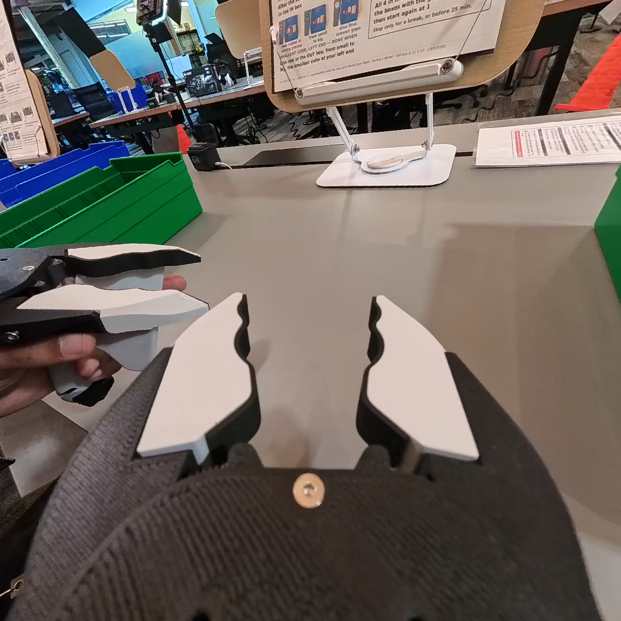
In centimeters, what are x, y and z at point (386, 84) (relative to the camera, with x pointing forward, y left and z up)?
(32.4, -9.4, 28.1)

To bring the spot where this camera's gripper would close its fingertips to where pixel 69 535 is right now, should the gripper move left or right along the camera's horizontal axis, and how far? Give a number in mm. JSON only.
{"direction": "left", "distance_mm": 43}

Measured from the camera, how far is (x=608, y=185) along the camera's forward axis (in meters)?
0.32

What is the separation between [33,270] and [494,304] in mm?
346

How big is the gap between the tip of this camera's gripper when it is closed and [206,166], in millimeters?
703

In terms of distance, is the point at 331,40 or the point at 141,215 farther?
the point at 141,215

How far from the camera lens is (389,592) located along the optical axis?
3.9 cm

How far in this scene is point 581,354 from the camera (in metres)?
0.19

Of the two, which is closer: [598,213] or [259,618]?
[259,618]

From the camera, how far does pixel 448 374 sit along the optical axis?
8.3cm

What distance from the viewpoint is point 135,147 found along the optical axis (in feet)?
15.84

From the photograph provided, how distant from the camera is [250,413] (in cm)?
7.2

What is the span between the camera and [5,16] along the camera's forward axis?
734mm

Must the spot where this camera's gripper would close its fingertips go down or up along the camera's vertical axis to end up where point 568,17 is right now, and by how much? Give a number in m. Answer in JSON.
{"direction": "up", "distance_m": 1.202}

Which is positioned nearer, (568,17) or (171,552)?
(171,552)

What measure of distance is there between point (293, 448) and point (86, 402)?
0.593 ft

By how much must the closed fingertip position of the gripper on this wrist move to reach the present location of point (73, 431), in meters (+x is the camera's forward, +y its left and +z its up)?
(0.542, 0.626, -0.326)

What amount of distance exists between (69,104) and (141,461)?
17.596 ft

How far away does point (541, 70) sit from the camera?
2.87 m

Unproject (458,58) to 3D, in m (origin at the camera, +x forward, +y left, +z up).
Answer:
(0.295, -0.167, 0.285)

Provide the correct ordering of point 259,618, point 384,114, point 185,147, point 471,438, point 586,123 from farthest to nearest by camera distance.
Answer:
point 185,147 > point 384,114 > point 586,123 > point 471,438 > point 259,618

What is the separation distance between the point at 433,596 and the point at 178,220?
53.5 cm

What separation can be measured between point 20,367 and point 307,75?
45.0 centimetres

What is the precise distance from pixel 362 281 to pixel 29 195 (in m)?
0.78

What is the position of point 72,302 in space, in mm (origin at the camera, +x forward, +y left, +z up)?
(145, 132, 5)

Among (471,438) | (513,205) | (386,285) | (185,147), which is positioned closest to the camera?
(471,438)

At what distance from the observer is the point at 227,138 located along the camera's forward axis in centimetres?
234.0
